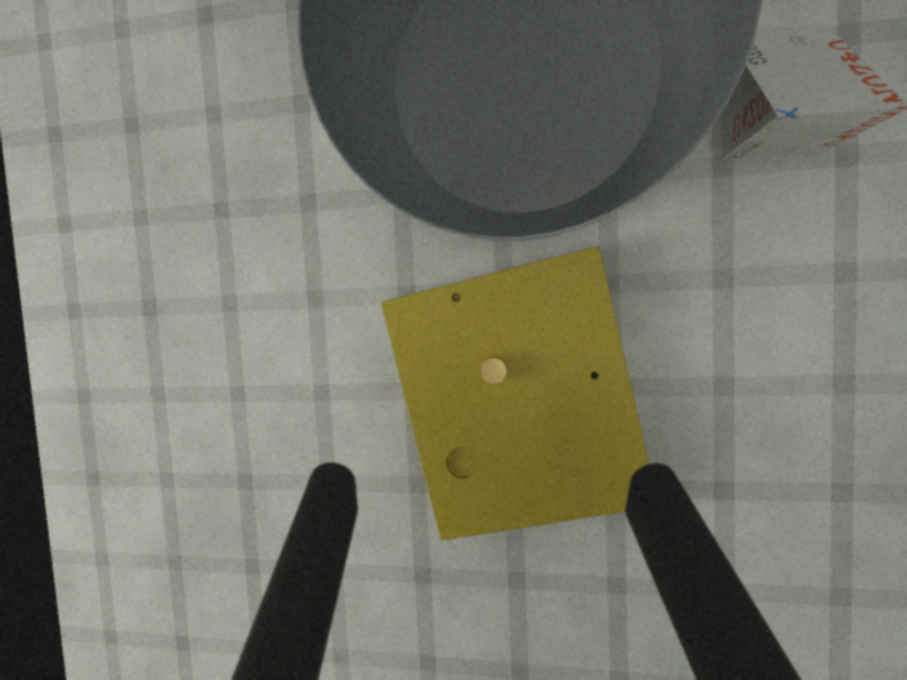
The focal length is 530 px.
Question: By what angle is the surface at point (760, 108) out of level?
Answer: About 90°.

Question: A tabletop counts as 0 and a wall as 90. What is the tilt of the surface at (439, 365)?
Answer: About 0°.

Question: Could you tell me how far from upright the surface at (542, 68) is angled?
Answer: About 90°.

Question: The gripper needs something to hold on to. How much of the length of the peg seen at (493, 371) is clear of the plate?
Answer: About 0.01 m.

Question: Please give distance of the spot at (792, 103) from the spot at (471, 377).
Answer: About 0.18 m.

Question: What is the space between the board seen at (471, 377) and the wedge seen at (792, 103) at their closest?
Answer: About 0.07 m.

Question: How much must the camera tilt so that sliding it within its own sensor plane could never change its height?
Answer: About 12°.

